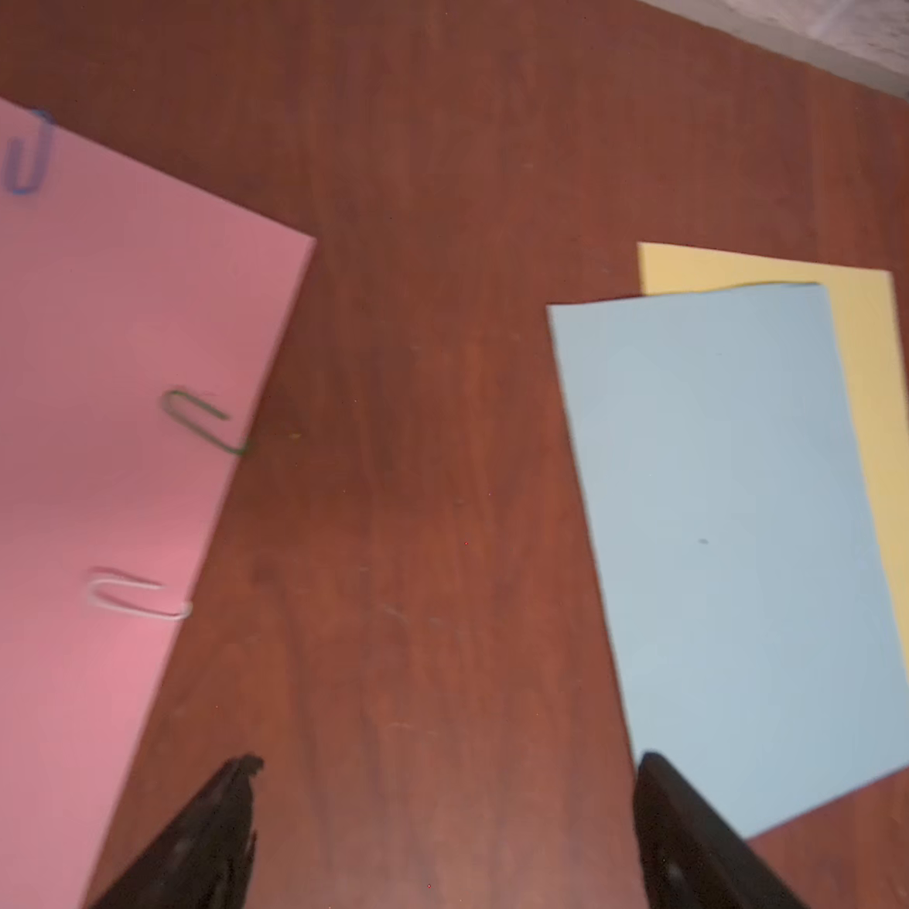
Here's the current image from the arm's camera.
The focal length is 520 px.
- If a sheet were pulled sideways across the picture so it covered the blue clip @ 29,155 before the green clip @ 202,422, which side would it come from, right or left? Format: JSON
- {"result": "left"}
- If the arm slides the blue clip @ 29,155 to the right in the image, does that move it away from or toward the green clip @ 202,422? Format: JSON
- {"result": "toward"}
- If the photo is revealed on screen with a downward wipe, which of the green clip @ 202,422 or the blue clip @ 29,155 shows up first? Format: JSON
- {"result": "the blue clip"}
